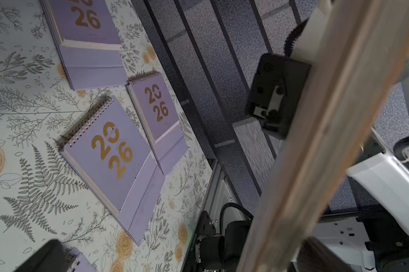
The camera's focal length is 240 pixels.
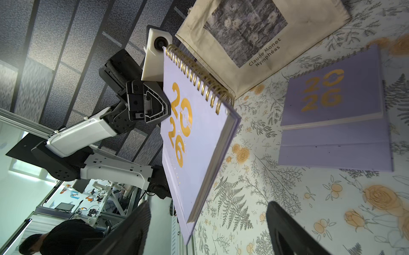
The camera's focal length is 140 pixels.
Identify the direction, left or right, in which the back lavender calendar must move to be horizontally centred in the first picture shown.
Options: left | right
right

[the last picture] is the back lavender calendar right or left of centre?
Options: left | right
right

